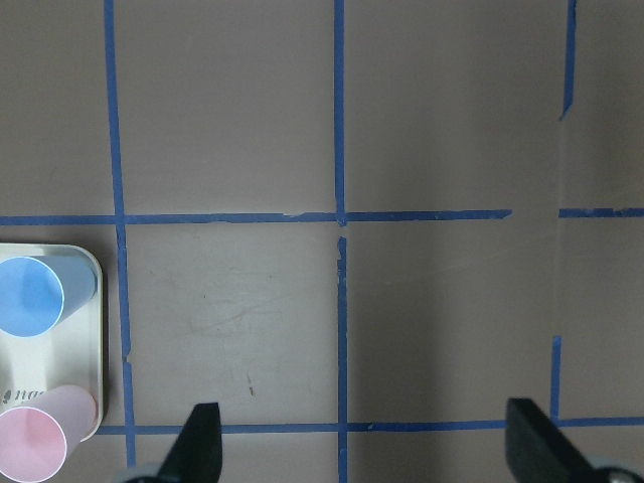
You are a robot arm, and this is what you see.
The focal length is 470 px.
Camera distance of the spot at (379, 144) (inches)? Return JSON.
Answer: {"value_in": 19.7}
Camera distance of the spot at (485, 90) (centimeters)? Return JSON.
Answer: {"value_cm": 49.7}
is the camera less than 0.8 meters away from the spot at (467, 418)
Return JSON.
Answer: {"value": true}
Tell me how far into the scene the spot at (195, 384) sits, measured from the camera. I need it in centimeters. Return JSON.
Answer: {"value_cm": 52.5}
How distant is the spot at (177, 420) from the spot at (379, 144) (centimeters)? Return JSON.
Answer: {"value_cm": 38.2}
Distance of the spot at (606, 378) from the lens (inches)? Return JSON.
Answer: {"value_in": 20.8}
